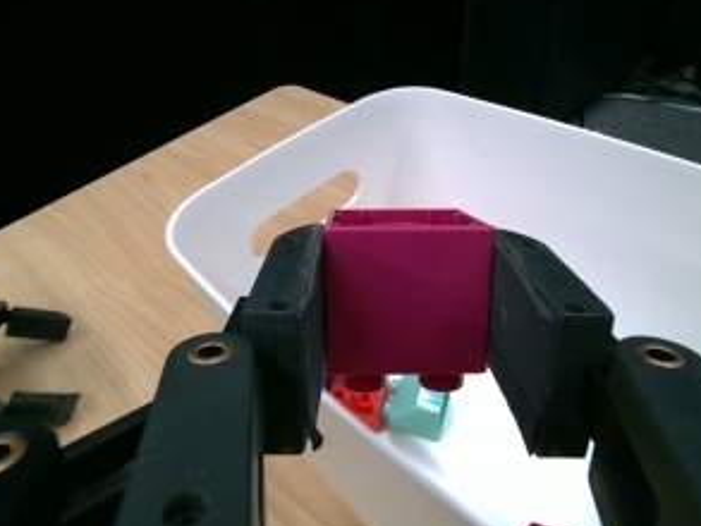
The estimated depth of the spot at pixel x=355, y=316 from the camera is 0.10 m.
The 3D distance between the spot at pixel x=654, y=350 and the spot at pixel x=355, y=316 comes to 0.05 m.
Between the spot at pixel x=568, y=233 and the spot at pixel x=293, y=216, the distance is 0.26 m.
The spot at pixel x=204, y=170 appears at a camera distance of 0.56 m.
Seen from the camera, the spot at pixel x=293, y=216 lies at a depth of 0.48 m.
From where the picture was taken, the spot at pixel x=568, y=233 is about 0.28 m away.
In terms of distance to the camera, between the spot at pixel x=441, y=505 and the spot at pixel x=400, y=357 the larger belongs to the spot at pixel x=441, y=505.
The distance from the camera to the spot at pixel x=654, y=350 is 0.07 m.
